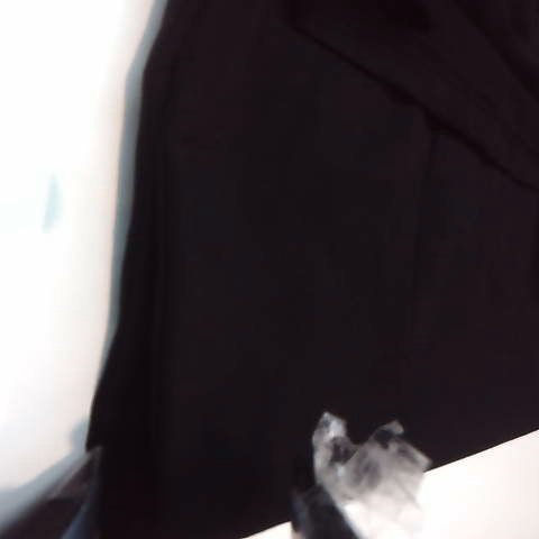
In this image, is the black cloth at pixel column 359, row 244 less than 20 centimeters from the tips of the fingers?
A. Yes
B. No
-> A
